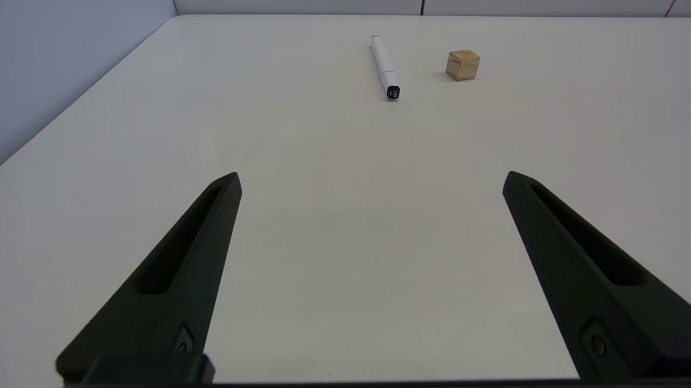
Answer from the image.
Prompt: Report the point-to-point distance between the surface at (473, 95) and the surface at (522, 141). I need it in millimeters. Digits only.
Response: 90

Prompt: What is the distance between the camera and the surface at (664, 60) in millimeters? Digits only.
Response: 434

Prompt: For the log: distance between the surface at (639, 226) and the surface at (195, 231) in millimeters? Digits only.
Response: 276

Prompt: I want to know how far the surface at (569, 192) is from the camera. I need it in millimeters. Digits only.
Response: 259

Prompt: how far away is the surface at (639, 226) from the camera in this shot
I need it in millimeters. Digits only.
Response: 234

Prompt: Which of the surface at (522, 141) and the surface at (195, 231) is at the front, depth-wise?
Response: surface at (195, 231)

